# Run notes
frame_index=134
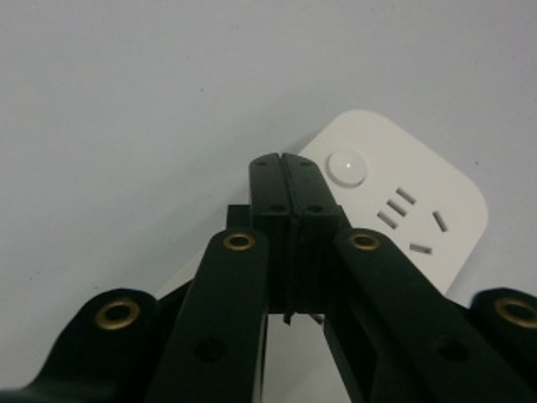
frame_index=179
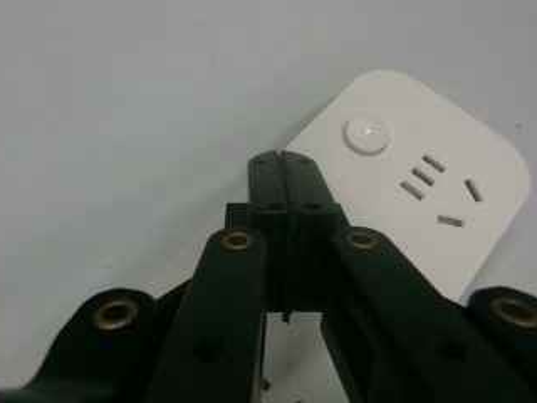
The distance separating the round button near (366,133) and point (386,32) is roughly 9.2cm.
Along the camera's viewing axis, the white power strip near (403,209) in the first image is 12.9cm out.
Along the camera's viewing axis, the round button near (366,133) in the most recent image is 11.9cm out.
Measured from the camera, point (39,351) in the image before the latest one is 12.2cm away.
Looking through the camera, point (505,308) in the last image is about 6.2cm away.
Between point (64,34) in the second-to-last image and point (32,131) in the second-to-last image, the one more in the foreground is point (32,131) in the second-to-last image.
